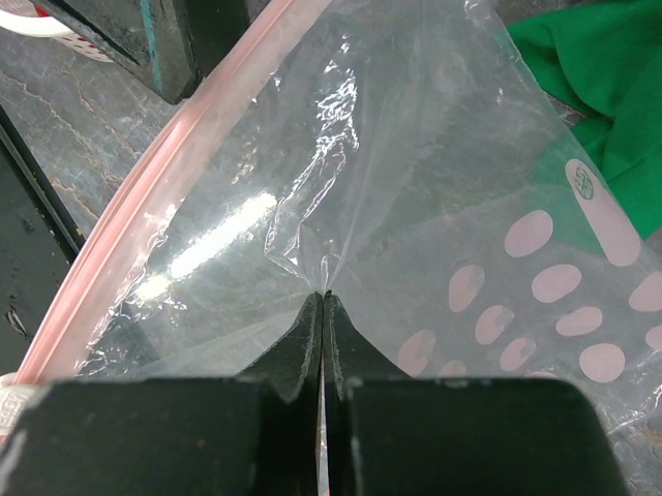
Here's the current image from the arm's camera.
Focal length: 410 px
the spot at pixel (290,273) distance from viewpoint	12.5 inches
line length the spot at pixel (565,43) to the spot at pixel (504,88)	1.8 inches
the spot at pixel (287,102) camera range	11.7 inches
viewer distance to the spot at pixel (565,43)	10.9 inches
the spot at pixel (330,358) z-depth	3.6 inches
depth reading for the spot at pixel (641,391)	11.4 inches
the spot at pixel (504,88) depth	12.0 inches
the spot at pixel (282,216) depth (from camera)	12.6 inches
